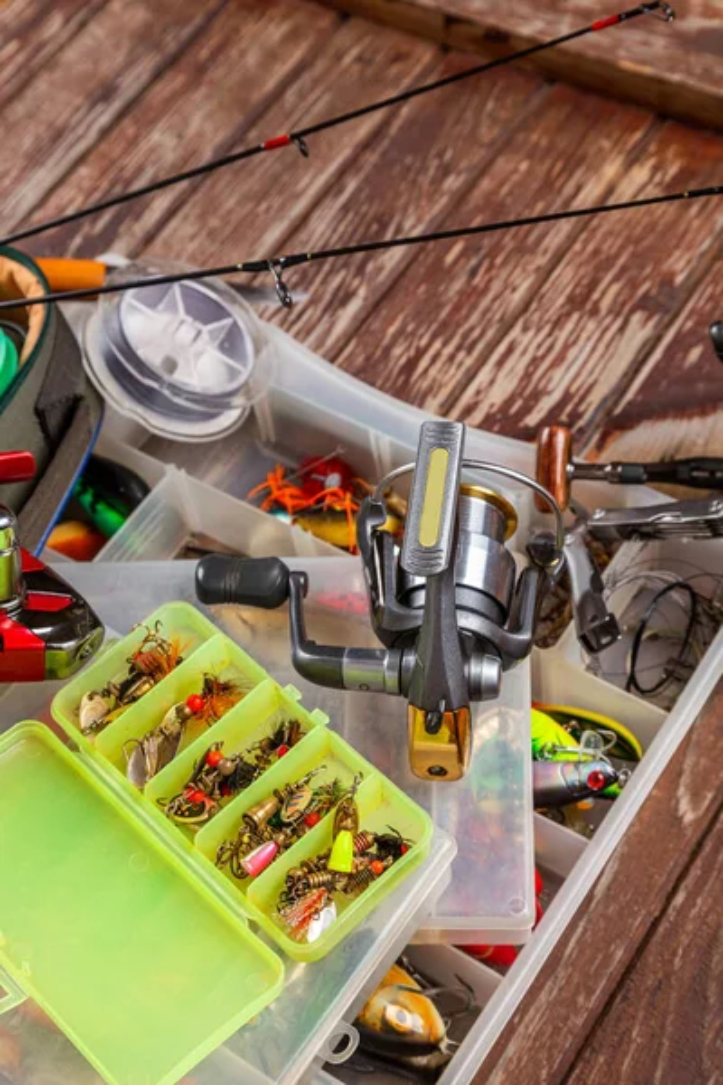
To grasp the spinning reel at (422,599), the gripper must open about 12 cm.
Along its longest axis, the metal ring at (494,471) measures 7 cm.
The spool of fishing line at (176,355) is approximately 9 cm in width.
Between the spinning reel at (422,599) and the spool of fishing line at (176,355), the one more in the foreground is the spinning reel.
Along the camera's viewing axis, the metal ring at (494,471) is 87 cm out.
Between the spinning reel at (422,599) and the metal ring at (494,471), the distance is 6 cm.
